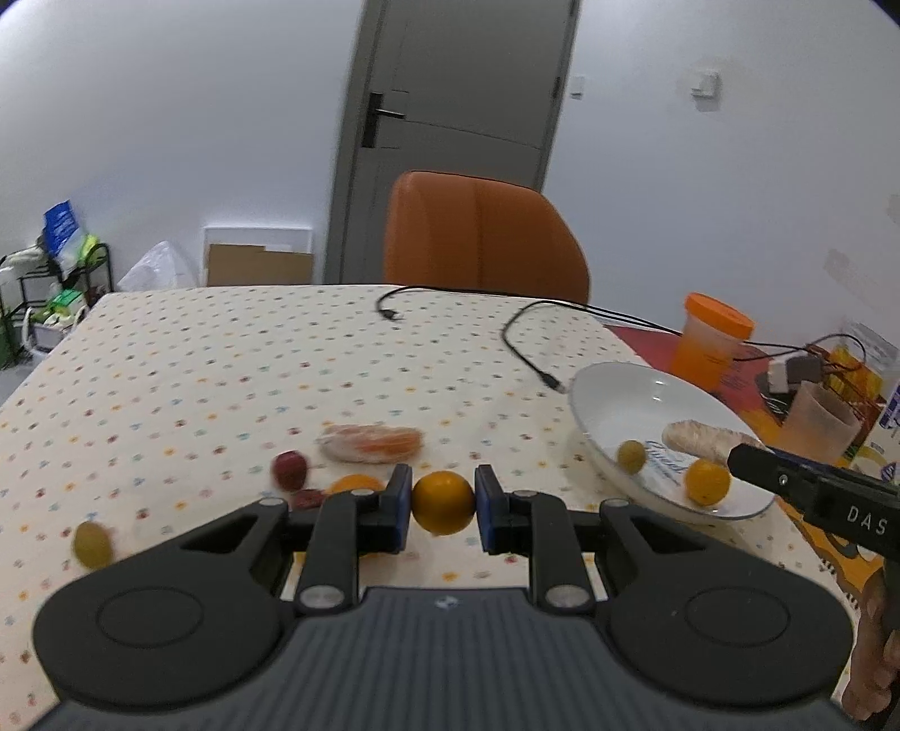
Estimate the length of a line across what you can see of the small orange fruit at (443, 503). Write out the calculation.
True size ~ 2.2 cm
Opposite edges: (443, 470), (443, 536)
Apparent size = 536 - 470 = 66 px
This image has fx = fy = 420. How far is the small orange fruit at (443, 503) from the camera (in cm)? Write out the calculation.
Distance = focal length * true size / apparent size = 420 * 2.2 / 66 = 14.0 cm
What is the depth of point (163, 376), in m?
0.31
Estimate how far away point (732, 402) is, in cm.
47.8
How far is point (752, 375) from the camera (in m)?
0.59
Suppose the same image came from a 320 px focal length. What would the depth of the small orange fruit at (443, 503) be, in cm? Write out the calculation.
Distance = focal length * true size / apparent size = 320 * 2.2 / 66 = 10.7 cm
